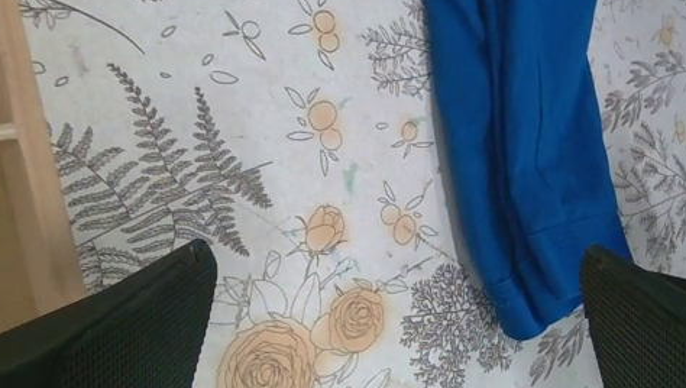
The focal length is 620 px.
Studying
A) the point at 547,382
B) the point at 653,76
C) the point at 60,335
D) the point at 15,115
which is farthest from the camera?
the point at 653,76

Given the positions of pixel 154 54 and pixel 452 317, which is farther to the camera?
pixel 452 317

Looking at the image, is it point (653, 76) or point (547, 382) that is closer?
point (547, 382)

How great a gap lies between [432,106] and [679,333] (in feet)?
0.623

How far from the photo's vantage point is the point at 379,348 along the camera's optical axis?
10.19 inches

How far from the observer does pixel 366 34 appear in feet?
0.832

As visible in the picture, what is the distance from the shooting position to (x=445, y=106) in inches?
10.57

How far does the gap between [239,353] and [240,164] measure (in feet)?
0.220

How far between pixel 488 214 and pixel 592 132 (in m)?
0.081

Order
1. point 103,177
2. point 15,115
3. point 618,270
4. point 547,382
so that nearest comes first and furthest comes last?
point 618,270 < point 15,115 < point 103,177 < point 547,382

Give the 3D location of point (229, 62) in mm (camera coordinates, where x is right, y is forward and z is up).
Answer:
(-39, 223, 46)

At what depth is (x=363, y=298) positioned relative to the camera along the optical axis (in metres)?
0.254

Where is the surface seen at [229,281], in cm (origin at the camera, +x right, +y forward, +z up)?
(-3.9, 22.4, -3.0)

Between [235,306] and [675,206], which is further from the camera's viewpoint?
[675,206]

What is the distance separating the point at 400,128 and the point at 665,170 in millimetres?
210

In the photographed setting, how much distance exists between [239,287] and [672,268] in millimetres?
290

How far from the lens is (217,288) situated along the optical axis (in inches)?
8.75

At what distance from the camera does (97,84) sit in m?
0.201

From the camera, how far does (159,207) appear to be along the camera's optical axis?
0.693 feet

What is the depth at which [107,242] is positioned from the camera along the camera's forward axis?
0.667 feet

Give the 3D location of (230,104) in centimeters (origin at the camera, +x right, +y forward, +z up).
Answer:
(-3.9, 22.4, 3.2)

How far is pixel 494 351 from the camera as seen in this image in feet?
0.963
